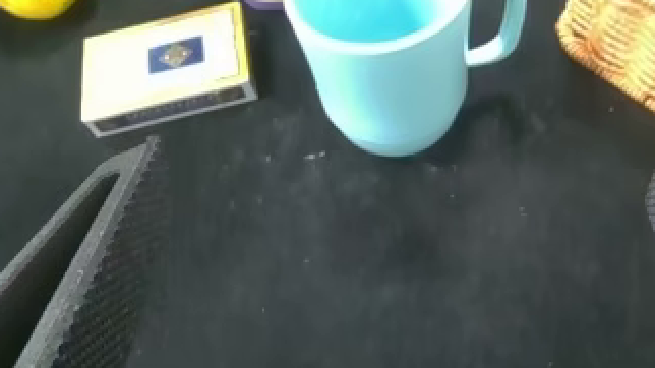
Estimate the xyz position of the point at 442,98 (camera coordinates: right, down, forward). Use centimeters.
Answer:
(5.5, -4.0, 31.1)

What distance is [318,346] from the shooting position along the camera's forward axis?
0.30 meters

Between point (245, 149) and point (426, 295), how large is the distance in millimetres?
130

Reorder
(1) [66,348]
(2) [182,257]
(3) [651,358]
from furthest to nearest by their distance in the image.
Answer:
(2) [182,257] > (3) [651,358] > (1) [66,348]

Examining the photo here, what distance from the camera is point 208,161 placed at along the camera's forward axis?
0.37 meters

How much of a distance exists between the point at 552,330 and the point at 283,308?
4.90 inches

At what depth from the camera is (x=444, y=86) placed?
30.4 cm

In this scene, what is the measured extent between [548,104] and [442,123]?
0.06 m

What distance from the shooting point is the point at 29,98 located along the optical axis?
41.5 cm

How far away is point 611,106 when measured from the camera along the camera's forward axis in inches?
13.29

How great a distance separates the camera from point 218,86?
14.57 inches

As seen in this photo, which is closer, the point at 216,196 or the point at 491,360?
the point at 491,360

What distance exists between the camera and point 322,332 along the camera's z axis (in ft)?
1.01

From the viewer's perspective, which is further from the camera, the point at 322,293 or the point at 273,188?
the point at 273,188

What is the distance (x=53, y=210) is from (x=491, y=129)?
0.790 feet

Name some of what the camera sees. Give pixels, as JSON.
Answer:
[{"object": "mug", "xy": [395, 21]}]

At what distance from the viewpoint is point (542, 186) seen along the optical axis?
32.3 cm

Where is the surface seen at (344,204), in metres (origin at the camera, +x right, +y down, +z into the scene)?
(0.009, 0.011, 0.339)
